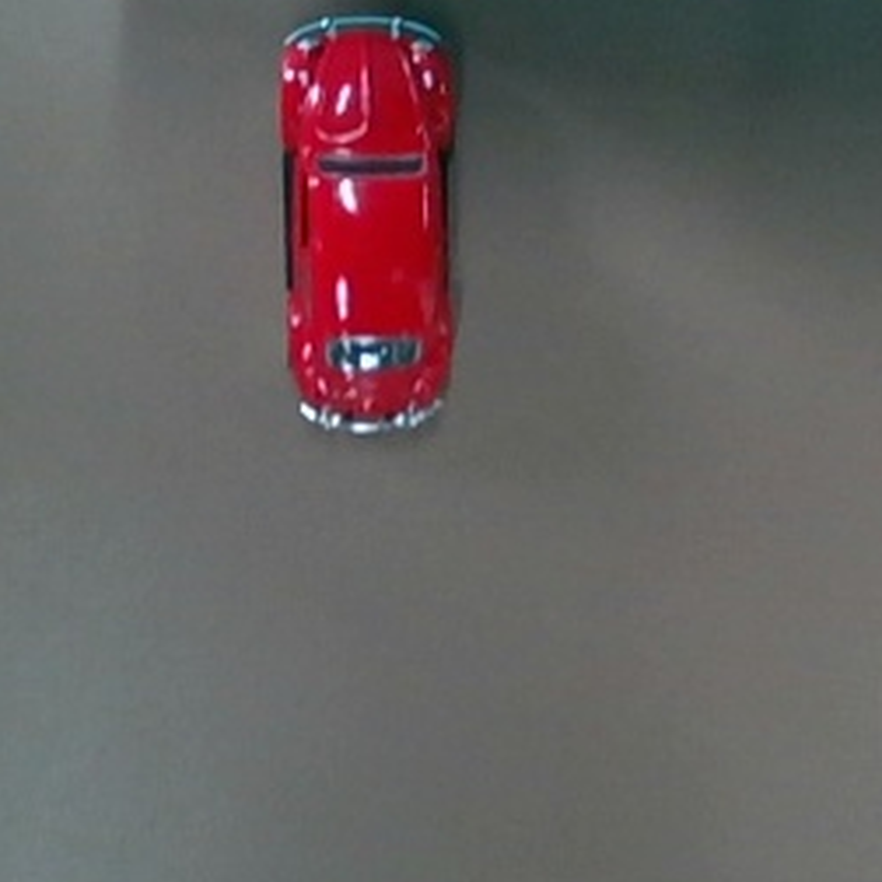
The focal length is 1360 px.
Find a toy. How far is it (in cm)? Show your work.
Position in the image: (372, 222)
Opposite edges: (367, 19), (367, 432)
Size in pixels = 432 − 19 = 413 px
Actual size ≈ 11.3 cm
Distance from the camera = focal length × actual size ÷ size in pixels = 1360 × 11.3 ÷ 413 = 37.2 cm
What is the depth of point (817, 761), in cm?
43.6
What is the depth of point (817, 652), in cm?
43.0
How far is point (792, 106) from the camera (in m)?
0.401
